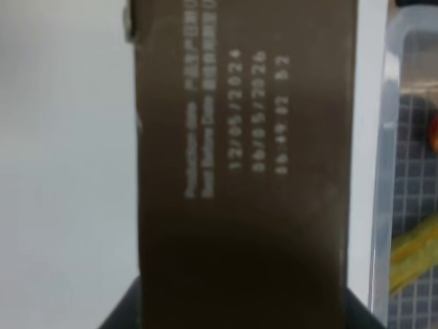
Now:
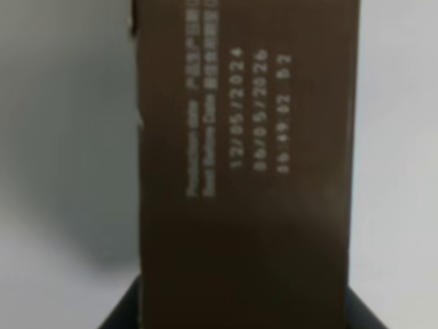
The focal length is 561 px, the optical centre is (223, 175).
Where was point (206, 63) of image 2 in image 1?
moved
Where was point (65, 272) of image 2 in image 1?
[104, 101]
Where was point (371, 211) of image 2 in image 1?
hidden
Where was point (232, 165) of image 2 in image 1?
moved
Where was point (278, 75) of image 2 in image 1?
moved
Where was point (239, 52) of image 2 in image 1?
moved
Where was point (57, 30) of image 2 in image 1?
out of view
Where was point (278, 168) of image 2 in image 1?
moved
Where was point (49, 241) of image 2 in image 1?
[96, 83]
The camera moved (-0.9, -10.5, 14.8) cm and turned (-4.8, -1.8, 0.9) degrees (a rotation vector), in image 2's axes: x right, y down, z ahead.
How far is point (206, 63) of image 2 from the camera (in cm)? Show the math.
Same point in image 1: it moved, so can't triangulate
Depth ≈ 7.8 cm
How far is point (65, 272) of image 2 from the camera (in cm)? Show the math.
Same point in image 1: (104, 101)
Lens distortion: small
With the camera's turn undone = (104, 101) rotated by (4.8, 1.8, -0.9) degrees = (119, 55)
Disparity in y = 55 − 272 = -217 px
Pixels from centre = 55 − 175 = -120 px
Depth = (focal length × move down − pixels from centre × move ahead) ÷ disparity = (561 × (-10.5) − (-120) × 14.8) ÷ (-217) = (-5890.5 − (-1776)) ÷ (-217) = -4114.5 ÷ (-217) = 19.0 cm
